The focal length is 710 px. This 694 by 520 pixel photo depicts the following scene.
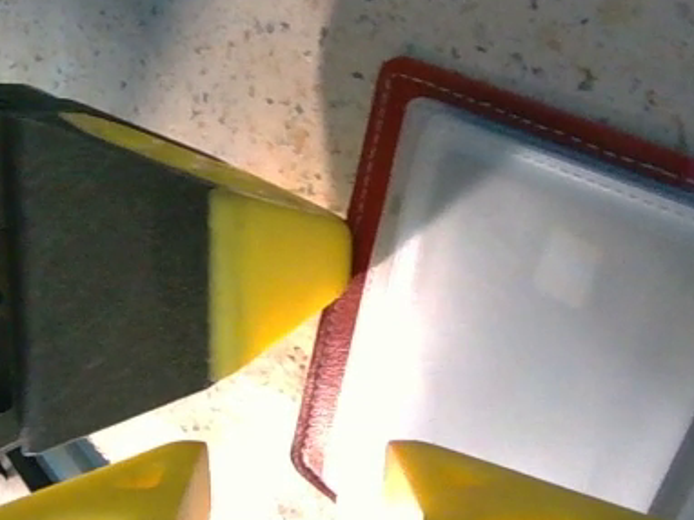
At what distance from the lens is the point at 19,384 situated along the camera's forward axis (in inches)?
4.73

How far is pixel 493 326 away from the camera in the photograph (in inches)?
4.88

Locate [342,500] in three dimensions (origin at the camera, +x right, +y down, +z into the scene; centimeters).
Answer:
(-0.1, 5.9, 18.1)

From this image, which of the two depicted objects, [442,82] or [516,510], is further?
[442,82]

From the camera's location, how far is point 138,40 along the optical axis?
0.199 metres

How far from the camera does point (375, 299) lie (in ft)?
0.479

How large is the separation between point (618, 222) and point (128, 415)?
0.086 meters

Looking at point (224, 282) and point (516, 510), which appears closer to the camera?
point (516, 510)

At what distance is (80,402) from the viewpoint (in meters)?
0.121

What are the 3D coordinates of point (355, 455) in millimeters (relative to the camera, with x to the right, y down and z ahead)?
(2, 44, 166)

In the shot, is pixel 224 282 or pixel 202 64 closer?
pixel 224 282

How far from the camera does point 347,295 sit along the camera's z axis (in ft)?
0.513

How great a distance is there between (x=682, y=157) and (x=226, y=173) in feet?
0.256

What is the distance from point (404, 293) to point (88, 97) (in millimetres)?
145

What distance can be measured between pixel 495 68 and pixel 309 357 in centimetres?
8.6

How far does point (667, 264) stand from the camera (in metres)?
0.102

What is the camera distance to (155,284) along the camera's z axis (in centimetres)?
11.9

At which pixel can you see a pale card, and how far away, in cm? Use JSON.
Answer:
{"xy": [556, 315], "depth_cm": 11.5}
